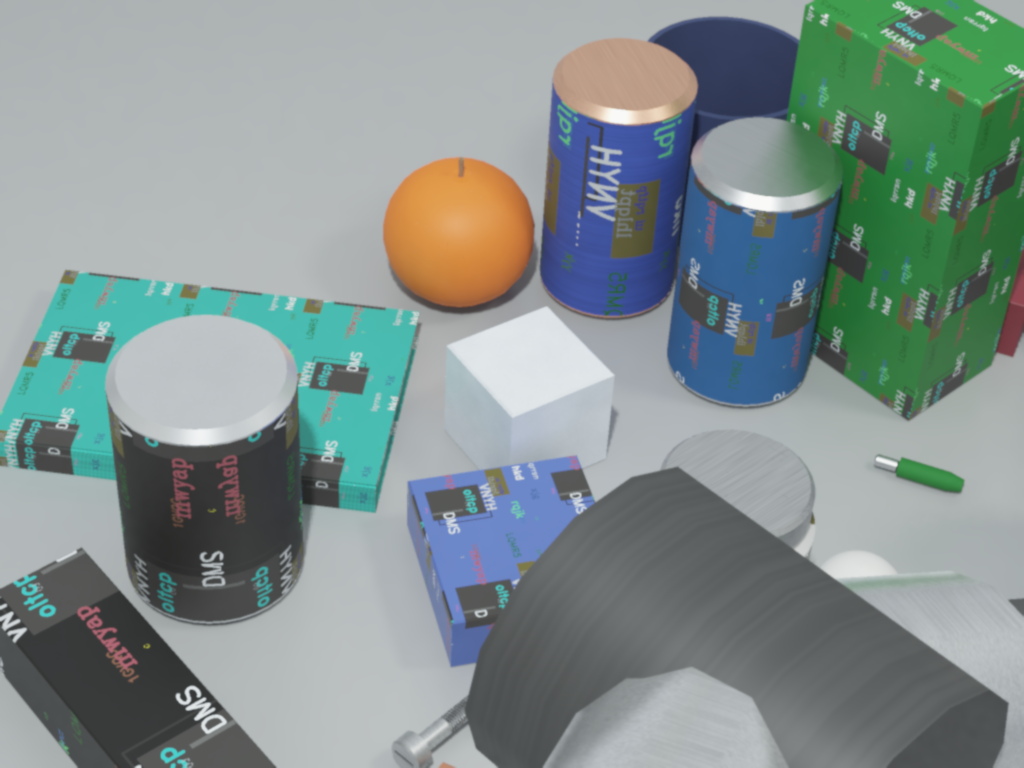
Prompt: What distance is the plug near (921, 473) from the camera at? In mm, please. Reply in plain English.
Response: It's roughly 938 millimetres from the lens.

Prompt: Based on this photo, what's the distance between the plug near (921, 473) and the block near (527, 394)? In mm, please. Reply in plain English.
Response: That's roughly 184 millimetres.

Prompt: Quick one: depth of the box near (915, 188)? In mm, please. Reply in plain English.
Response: Roughly 903 millimetres.

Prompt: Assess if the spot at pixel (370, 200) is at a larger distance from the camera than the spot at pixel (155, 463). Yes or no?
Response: Yes

